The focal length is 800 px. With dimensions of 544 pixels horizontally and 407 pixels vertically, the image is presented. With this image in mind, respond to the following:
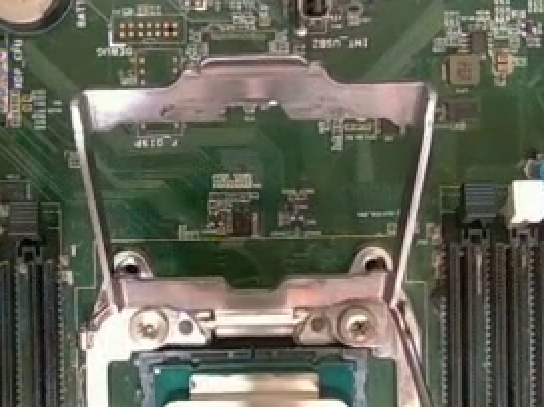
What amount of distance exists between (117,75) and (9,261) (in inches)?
1.92

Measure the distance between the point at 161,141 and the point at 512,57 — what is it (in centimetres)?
8.3

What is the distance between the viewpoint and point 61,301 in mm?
180

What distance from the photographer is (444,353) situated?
0.602 ft

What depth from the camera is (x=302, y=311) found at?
0.177m

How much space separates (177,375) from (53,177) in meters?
0.053

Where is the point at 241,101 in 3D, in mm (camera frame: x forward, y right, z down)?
(176, -7, -23)

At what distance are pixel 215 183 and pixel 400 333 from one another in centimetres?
5.4

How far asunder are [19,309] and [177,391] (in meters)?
0.041

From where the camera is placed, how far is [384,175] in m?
0.184

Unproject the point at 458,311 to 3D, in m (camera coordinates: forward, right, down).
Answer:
(0.183, 0.042, 0.024)

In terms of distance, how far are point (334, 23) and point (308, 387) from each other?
82 mm

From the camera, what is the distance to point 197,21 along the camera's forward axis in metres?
0.181

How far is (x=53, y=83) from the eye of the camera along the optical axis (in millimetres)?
180

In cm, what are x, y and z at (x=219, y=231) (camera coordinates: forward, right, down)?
(18.2, -1.2, 0.6)

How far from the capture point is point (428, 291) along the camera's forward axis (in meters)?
0.184

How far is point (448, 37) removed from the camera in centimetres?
18.4

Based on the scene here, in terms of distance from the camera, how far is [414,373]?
183mm
